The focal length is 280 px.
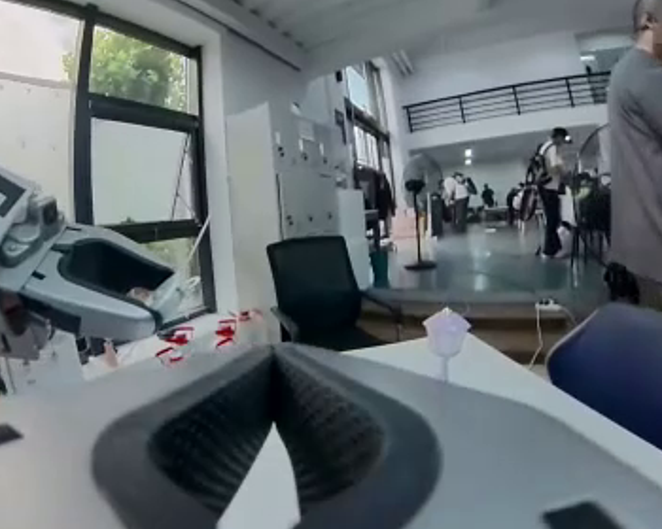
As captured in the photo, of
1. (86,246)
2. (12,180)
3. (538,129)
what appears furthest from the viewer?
(538,129)

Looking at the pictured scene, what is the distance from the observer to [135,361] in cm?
133.2

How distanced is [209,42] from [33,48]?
1323mm

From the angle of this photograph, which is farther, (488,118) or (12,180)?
(488,118)

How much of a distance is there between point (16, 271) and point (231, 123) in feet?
6.45

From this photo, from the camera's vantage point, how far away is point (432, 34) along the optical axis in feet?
6.63

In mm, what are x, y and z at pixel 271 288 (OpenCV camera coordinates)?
(-379, 160, 1840)

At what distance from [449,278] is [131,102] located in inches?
132.82

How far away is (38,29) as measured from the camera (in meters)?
0.74

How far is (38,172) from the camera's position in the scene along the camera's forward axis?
3.225 feet

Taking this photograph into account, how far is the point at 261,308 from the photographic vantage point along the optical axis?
1911 millimetres

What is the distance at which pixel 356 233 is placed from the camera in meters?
2.73

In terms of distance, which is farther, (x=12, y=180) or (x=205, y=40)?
(x=205, y=40)

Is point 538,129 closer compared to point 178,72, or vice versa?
point 178,72

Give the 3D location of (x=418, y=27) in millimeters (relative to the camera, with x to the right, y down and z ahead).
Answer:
(876, -2013, 1973)

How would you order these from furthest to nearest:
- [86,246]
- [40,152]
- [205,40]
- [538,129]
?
[538,129]
[205,40]
[40,152]
[86,246]

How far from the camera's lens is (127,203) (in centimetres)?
155.0

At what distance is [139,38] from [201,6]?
1.714 feet

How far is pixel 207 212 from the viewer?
2.02 metres

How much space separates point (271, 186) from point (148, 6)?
1.50 metres

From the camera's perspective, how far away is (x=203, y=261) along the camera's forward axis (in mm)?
2071

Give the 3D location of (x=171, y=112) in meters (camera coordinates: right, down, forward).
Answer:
(-1.141, -1.081, 1.647)

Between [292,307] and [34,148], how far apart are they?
1670mm
